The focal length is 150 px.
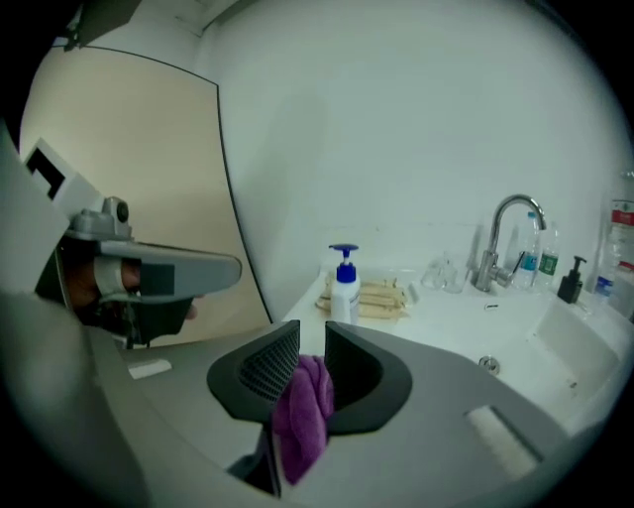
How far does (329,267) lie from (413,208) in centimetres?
31.0

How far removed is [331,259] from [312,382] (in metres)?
0.391

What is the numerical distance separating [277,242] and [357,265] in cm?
30.0

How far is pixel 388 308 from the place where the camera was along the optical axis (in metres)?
0.300

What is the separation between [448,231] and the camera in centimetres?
34.7

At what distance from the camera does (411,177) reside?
0.349 metres

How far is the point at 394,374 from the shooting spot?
0.045m

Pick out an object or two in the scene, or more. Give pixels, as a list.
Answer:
- cloth (303,407)

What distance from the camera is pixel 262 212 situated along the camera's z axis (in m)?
0.547

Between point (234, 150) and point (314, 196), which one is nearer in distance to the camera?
point (314, 196)

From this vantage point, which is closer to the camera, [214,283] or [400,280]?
[214,283]

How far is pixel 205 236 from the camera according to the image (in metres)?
0.463

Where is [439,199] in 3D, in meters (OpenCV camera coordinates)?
(0.340, -0.145, 0.337)

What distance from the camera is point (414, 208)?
36.9 cm

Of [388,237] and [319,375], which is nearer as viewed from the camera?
[319,375]

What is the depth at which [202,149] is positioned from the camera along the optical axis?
45.6cm

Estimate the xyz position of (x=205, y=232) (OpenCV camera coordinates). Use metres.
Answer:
(-0.403, -0.069, 0.465)

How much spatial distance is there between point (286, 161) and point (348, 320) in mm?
506
